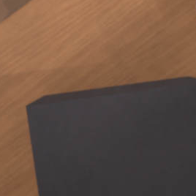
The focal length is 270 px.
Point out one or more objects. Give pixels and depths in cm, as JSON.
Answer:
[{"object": "box", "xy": [128, 162], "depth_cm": 25.9}]

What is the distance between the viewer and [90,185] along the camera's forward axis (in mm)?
264

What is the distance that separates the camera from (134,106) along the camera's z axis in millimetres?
251

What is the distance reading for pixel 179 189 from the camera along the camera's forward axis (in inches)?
10.28

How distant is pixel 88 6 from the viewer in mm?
309

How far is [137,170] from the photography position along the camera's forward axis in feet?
0.854

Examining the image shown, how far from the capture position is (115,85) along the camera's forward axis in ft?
1.054
